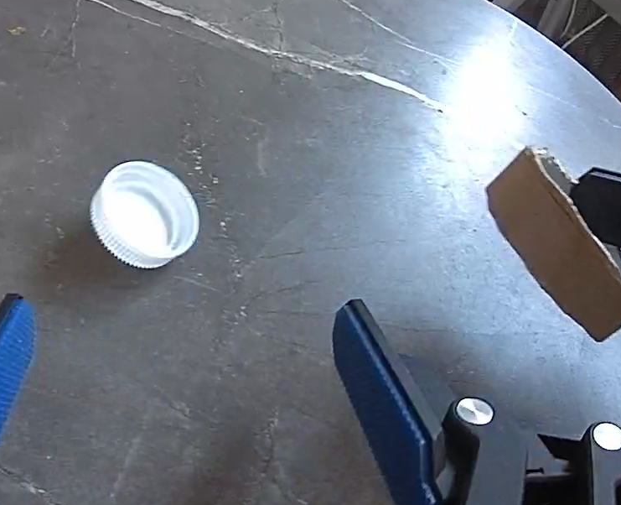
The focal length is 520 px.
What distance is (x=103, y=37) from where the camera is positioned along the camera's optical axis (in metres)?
0.200

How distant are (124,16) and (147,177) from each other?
11.2 centimetres

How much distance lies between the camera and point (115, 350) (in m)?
0.132

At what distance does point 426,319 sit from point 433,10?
21.3cm

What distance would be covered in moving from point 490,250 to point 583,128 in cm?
13.1

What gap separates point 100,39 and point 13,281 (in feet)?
0.407

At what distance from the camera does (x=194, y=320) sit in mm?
143

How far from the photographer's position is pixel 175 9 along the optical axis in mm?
224

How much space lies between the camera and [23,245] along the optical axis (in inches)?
5.45

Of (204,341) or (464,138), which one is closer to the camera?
(204,341)

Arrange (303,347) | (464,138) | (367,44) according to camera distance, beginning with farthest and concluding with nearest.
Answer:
(367,44) → (464,138) → (303,347)

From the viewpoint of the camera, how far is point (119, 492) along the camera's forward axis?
4.41 inches

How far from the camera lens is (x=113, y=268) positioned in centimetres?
14.4

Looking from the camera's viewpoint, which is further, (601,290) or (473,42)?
(473,42)

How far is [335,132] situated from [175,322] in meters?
0.103

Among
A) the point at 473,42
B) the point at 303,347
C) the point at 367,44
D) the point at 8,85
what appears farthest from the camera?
the point at 473,42

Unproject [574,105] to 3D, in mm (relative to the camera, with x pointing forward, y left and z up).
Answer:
(272, -164, 78)

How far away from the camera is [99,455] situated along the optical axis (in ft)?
0.379

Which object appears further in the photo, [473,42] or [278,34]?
[473,42]

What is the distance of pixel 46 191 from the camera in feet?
0.495

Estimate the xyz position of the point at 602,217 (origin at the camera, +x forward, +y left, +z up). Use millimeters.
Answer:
(136, -88, 6)

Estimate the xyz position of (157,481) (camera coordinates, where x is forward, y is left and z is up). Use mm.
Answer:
(117, 34, -59)
